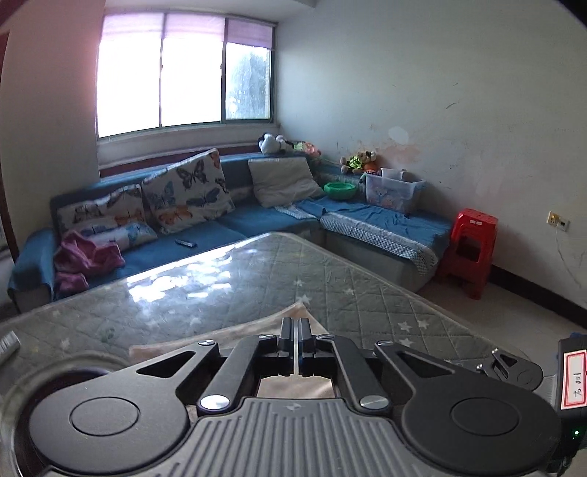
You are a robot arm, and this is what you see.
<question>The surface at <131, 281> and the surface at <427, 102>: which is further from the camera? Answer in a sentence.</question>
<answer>The farther one is the surface at <427, 102>.</answer>
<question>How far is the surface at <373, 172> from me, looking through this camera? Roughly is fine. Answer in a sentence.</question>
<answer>It's 214 cm away.</answer>
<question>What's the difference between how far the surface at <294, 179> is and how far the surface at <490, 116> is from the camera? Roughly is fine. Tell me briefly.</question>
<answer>92 cm, approximately.</answer>
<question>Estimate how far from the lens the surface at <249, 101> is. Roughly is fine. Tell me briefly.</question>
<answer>282 cm from the camera.</answer>
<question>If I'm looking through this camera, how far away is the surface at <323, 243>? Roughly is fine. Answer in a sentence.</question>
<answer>The surface at <323, 243> sits about 195 cm away.</answer>
